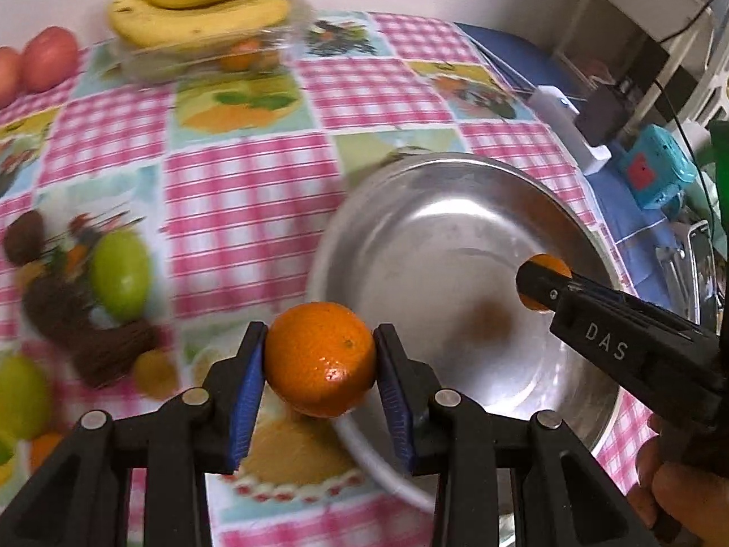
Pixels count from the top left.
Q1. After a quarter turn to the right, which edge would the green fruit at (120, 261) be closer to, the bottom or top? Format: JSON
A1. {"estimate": "top"}

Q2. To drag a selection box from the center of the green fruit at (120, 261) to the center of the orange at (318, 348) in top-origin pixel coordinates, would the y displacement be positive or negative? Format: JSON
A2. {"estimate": "positive"}

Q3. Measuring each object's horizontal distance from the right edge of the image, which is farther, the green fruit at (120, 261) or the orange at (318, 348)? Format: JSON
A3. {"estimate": "the green fruit"}

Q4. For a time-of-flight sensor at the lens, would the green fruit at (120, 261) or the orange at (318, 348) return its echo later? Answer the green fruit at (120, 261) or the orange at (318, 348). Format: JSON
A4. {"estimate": "the green fruit"}

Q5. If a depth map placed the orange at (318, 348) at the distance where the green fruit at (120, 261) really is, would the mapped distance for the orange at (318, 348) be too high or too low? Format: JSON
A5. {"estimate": "too high"}

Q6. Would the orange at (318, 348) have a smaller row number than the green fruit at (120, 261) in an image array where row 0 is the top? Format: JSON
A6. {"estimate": "no"}

